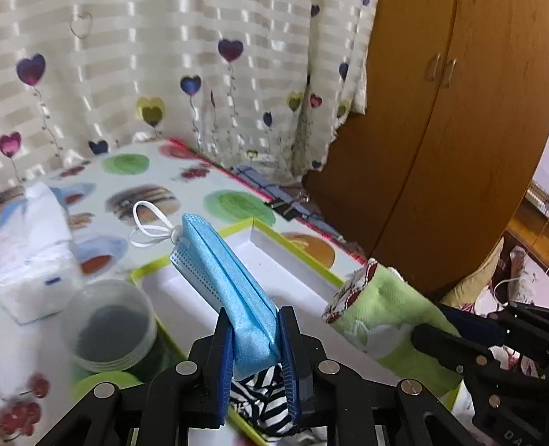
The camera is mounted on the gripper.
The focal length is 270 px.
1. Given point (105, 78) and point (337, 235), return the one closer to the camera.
Pretty sure it's point (105, 78).
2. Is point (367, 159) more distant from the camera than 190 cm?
No
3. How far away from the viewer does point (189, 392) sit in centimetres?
The camera is 6.6 cm from point (189, 392).
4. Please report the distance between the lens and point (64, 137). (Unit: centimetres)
Point (64, 137) sits about 40.0 cm away.
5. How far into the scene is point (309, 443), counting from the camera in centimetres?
Approximately 12.9 cm.
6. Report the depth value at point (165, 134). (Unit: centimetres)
Approximately 56.2 cm.
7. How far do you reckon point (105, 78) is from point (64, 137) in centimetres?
About 14.2 cm apart.
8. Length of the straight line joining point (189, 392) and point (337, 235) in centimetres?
Around 66.6 cm.
